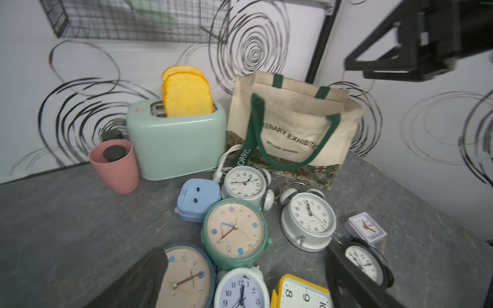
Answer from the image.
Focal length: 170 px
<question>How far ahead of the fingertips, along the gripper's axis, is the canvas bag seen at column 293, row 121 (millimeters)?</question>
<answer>Roughly 290 millimeters</answer>
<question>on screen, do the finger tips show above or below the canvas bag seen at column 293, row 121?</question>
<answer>Below</answer>
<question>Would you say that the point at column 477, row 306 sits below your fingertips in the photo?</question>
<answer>Yes</answer>
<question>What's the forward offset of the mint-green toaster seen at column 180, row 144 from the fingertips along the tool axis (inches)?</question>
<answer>Roughly 12.1 inches</answer>
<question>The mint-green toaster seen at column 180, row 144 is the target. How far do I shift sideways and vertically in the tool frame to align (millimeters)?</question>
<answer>150 millimeters to the left and 73 millimeters down</answer>
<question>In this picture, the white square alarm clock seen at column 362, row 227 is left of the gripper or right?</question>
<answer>Right</answer>
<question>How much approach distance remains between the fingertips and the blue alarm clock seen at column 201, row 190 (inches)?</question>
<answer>Roughly 10.3 inches</answer>
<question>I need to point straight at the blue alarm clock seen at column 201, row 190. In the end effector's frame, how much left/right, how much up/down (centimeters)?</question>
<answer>10.1 centimeters to the left and 16.1 centimeters down</answer>
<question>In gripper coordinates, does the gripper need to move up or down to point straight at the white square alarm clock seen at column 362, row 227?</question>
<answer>Down</answer>
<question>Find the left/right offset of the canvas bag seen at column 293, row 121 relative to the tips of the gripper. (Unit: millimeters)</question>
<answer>102 millimeters to the right</answer>
